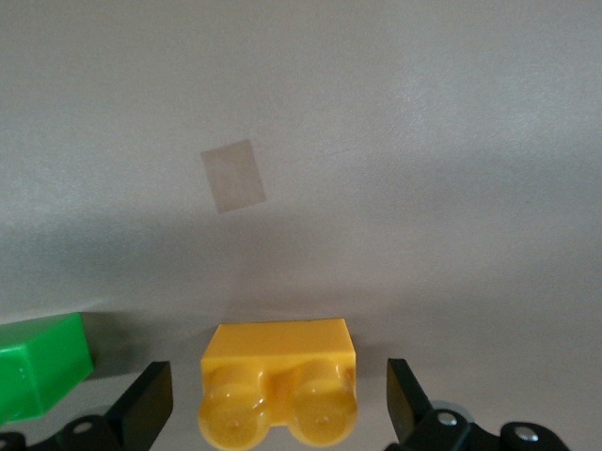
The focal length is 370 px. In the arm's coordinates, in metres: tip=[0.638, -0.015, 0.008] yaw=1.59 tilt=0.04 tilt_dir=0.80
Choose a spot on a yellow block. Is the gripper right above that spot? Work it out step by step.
Yellow block: at (279, 383)
Where the gripper would land: (281, 367)
Offset right in the picture: about 0.000 m
Offset up in the picture: about 0.004 m
Picture right, in the arm's axes = (cos(yaw), sin(yaw)) = (cos(1.59), sin(1.59)) = (-0.019, 1.000)
Picture up, in the arm's axes = (-sin(yaw), cos(yaw)) = (-1.000, -0.019)
Move = offset right * picture right + offset up * picture up = 0.000 * (-0.019, 1.000) + 0.004 * (-1.000, -0.019) = (-0.004, 0.000) m
Goal = tip + move = (0.638, -0.015) + (-0.004, 0.000) = (0.634, -0.015) m
Distance to move = sqrt((-0.004)^2 + 0.000^2) = 0.004 m
Lined up (within 0.02 m)? 0.004 < 0.02, so yes
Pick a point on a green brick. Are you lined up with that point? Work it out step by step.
Green brick: at (40, 367)
Where the gripper would land: (281, 367)
Offset right in the picture: about -0.095 m
Offset up in the picture: about 0.011 m
Picture right, in the arm's axes = (cos(yaw), sin(yaw)) = (cos(1.59), sin(1.59)) = (-0.019, 1.000)
Picture up, in the arm's axes = (-sin(yaw), cos(yaw)) = (-1.000, -0.019)
Move = offset right * picture right + offset up * picture up = -0.095 * (-0.019, 1.000) + 0.011 * (-1.000, -0.019) = (-0.009, -0.095) m
Goal = tip + move = (0.638, -0.015) + (-0.009, -0.095) = (0.629, -0.110) m
Distance to move = sqrt((-0.009)^2 + (-0.095)^2) = 0.095 m
Lined up (within 0.02 m)? 0.095 >= 0.02, so no
